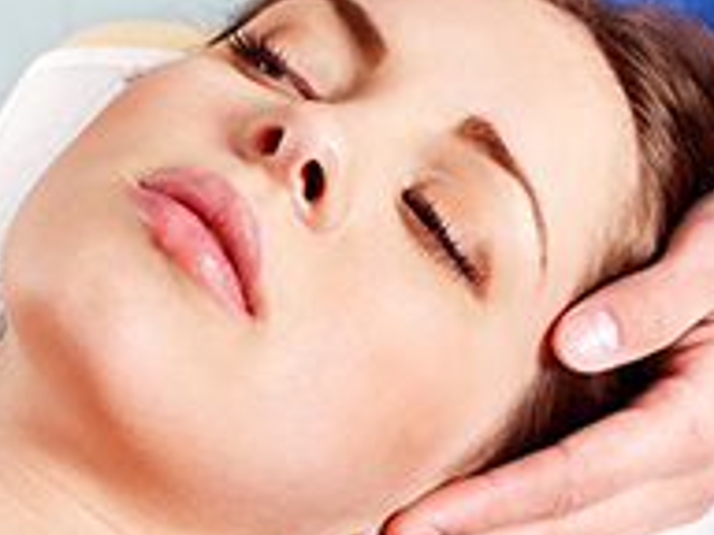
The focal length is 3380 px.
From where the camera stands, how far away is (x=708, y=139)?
3.80 ft

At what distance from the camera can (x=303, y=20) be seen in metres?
1.11

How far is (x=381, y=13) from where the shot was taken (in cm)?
112

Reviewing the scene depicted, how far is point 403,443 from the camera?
1.06 m

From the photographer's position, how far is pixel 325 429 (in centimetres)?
105

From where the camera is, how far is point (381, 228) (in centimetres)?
105

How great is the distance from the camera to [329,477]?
1.06 metres

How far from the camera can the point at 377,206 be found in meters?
1.05

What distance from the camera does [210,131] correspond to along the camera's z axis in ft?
3.55
